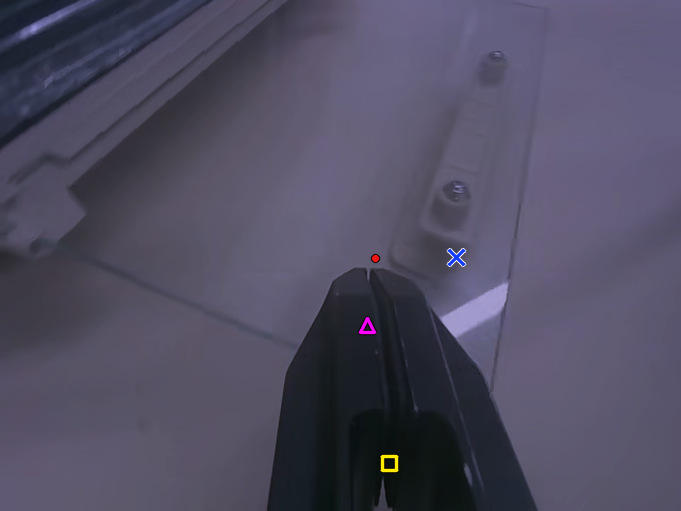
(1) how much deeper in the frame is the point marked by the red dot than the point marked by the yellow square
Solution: around 6.9 centimetres
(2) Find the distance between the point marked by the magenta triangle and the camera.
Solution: around 7.0 centimetres
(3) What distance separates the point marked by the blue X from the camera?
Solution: around 13.3 centimetres
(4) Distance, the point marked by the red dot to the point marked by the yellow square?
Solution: around 7.5 centimetres
